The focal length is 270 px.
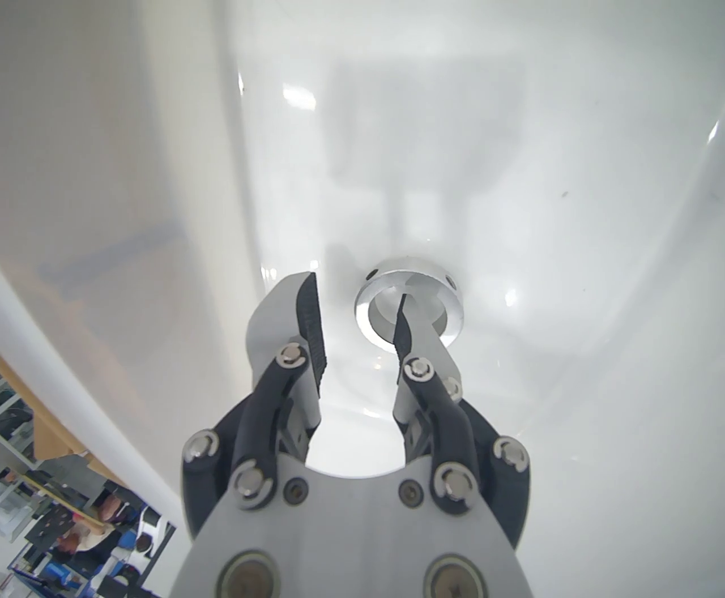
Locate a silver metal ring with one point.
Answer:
(363, 312)

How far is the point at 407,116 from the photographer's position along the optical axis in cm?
9.7

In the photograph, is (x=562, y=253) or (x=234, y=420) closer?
(x=234, y=420)

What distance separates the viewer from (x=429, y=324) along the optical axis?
0.110 m

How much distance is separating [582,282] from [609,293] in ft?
0.042

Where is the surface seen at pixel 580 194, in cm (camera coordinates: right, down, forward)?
(8.3, -4.0, 9.5)

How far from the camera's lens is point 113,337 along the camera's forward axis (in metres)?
0.121

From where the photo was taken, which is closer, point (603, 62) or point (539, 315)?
point (603, 62)

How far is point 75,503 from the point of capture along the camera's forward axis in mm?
2576

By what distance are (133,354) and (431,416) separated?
146 millimetres

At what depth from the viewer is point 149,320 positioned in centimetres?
13.8

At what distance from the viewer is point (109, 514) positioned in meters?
2.804

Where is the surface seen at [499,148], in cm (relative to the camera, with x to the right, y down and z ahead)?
(5.2, -5.5, 9.4)

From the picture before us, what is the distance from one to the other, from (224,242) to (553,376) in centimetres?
19.1

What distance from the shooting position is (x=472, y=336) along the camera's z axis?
0.459ft

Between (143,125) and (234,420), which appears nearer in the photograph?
(234,420)

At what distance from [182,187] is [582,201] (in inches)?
6.99

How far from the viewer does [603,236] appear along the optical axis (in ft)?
0.326
